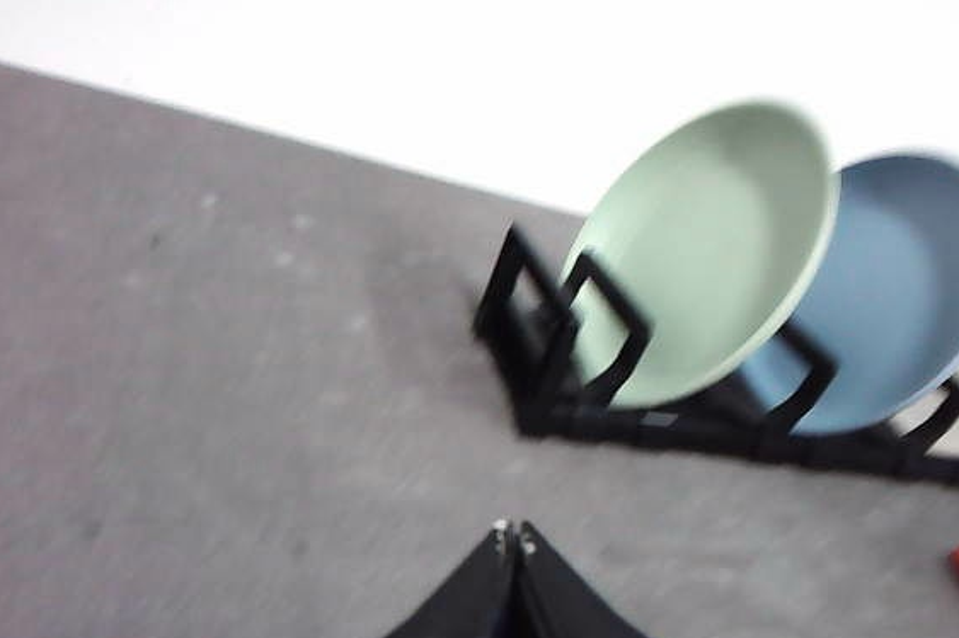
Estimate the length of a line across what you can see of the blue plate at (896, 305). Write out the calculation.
True span ≈ 19.0 cm
Edge pixels: (852, 429), (943, 161)
Span in pixels = √((943 - 852)² + (429 - 161)²) = 283 px
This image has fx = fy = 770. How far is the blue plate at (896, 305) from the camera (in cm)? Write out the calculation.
Depth = focal length · true span / span in pixels = 770 · 19.0 / 283 = 51.7 cm
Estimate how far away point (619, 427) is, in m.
0.452
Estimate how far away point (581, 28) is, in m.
0.744
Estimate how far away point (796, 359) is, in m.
0.532
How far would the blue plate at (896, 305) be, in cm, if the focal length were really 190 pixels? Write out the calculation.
Depth = focal length · true span / span in pixels = 190 · 19.0 / 283 = 12.8 cm
